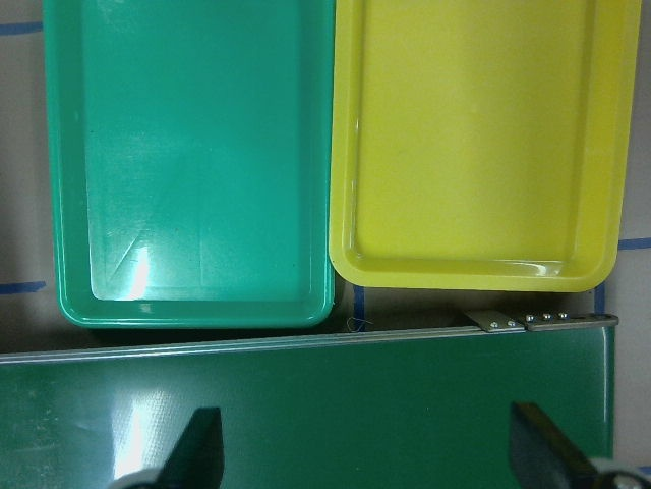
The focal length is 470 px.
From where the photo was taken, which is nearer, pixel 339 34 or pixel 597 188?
pixel 339 34

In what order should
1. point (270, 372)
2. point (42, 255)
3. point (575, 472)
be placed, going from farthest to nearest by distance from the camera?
point (42, 255) → point (270, 372) → point (575, 472)

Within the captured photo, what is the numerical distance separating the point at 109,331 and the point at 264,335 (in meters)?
0.151

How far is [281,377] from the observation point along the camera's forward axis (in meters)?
0.393

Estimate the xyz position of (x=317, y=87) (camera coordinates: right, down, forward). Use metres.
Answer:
(-0.008, -0.142, 0.424)

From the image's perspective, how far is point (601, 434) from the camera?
0.407 metres

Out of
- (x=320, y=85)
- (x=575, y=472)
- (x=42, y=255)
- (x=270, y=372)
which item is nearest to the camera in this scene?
(x=575, y=472)

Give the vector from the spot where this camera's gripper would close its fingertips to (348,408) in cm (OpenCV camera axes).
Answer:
(0.6, 7.8, 23.7)

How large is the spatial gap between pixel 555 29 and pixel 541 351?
0.958 ft

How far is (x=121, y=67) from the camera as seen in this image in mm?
426

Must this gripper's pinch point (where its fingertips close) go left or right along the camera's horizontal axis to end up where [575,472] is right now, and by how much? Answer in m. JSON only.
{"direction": "right", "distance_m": 0.046}

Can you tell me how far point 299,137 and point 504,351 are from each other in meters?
0.261

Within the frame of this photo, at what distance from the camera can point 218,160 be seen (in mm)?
440

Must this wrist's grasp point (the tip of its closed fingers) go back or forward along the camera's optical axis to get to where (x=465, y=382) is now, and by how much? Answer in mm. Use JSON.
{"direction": "forward", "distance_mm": 238}

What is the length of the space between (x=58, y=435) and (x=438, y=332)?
1.078 ft

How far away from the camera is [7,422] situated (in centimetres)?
38.7

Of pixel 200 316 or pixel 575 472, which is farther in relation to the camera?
pixel 200 316

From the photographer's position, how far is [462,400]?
0.400m

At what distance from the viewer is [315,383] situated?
1.294ft

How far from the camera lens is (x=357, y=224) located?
0.450 meters

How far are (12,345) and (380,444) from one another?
363mm

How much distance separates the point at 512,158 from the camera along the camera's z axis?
0.447 m

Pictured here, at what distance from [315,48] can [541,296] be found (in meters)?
0.320

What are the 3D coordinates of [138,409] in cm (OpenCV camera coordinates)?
(-15.6, 13.5, 39.1)

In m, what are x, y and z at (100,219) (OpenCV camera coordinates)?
(-0.212, -0.025, 0.443)

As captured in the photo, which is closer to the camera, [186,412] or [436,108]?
[186,412]

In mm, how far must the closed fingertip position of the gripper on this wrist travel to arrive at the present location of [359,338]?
239
